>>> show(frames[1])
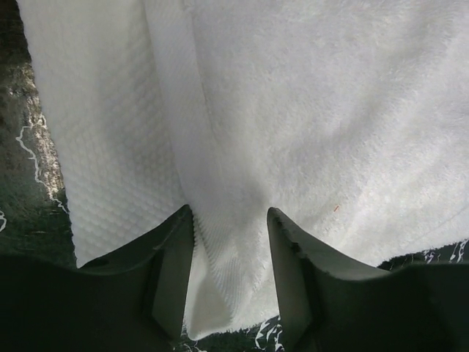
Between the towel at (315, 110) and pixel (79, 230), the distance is 14 cm.
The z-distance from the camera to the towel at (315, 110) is 16 cm.
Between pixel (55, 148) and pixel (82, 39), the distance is 5 cm.
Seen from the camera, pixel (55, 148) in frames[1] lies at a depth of 13 cm.
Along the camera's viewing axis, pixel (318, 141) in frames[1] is 17 cm out.
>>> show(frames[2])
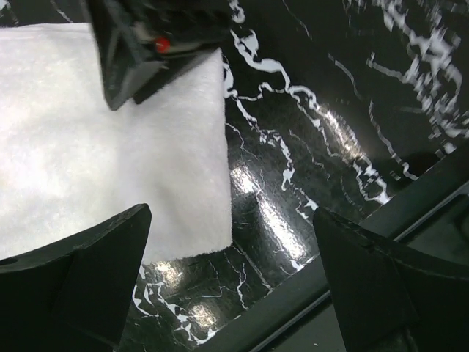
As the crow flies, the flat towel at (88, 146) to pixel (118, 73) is 7 cm.
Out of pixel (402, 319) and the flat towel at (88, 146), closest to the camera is pixel (402, 319).
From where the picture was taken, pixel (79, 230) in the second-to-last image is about 14 cm away.
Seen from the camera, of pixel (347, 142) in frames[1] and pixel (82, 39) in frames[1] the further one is pixel (347, 142) in frames[1].
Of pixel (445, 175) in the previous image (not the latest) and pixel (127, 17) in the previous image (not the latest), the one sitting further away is pixel (445, 175) in the previous image (not the latest).
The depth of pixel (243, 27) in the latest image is 27 cm.
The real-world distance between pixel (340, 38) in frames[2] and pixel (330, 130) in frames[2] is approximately 9 cm.
